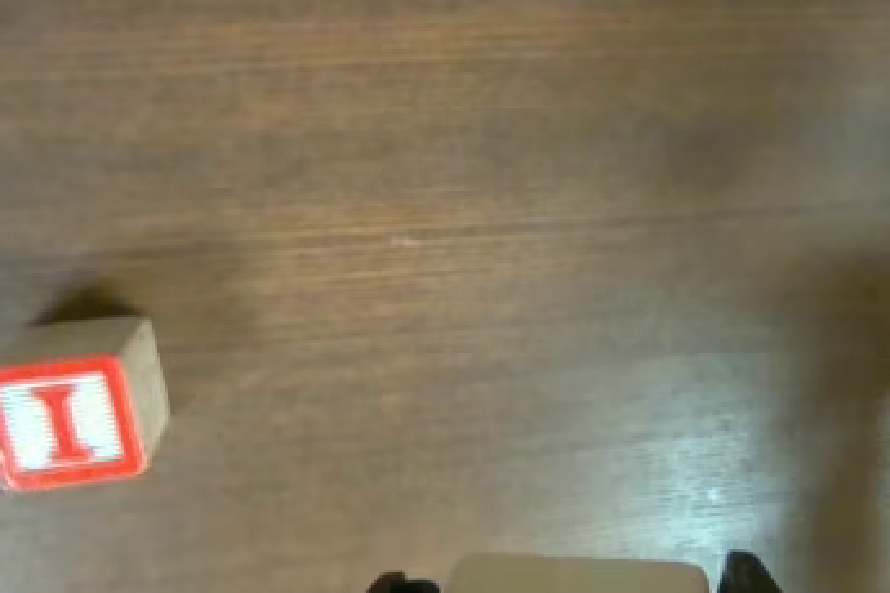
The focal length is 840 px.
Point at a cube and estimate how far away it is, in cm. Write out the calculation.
Position in the image: (68, 390)
Endpoints: (59, 323), (83, 483)
Span in the image = √((83 - 59)² + (483 - 323)²) = 162 px
Physical span ≈ 3.9 cm
Depth = focal length · physical span / span in the image = 840 · 3.9 / 162 = 20.2 cm
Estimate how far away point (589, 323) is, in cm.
23.8
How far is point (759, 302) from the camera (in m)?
0.247
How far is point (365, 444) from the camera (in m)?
0.236
